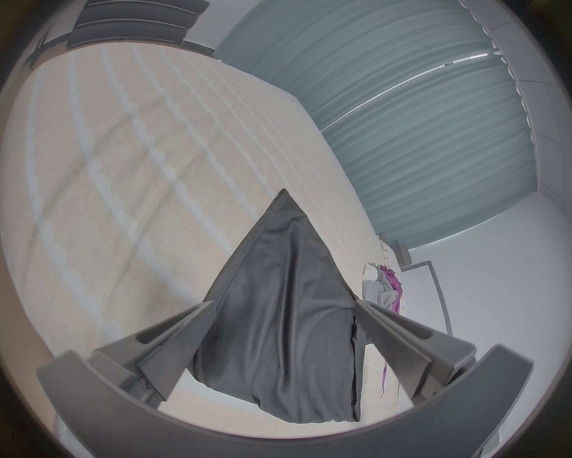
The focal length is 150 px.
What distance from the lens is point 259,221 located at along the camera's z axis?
9.76 inches

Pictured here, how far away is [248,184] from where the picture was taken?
0.263m

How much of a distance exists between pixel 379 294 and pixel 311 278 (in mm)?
409

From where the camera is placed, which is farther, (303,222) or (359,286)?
(359,286)

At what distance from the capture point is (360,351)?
34.5 cm

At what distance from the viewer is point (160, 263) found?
4.93 inches

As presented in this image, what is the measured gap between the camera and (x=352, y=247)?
0.594 meters

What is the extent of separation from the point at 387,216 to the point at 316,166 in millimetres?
1372

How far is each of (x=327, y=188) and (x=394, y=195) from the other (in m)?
1.240

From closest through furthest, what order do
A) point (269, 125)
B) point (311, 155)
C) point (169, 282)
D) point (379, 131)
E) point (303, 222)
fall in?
1. point (169, 282)
2. point (303, 222)
3. point (269, 125)
4. point (311, 155)
5. point (379, 131)

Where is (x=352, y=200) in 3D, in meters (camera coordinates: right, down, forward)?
(0.432, -0.183, 0.942)

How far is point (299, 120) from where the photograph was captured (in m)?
0.740

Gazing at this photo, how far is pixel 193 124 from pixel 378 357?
958 mm

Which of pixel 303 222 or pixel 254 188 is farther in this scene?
pixel 303 222

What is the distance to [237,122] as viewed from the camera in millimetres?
298

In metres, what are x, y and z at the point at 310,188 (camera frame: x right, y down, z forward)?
(0.078, -0.127, 0.467)

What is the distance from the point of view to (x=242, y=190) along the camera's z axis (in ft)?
0.806

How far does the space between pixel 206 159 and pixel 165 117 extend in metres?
0.099

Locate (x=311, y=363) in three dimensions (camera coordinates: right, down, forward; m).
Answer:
(0.046, 0.239, 0.220)

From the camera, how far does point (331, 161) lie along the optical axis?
915 mm

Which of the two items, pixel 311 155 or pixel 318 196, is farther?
pixel 311 155

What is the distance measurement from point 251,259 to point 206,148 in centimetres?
18.8

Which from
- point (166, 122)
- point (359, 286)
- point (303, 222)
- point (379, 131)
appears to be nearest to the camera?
point (166, 122)
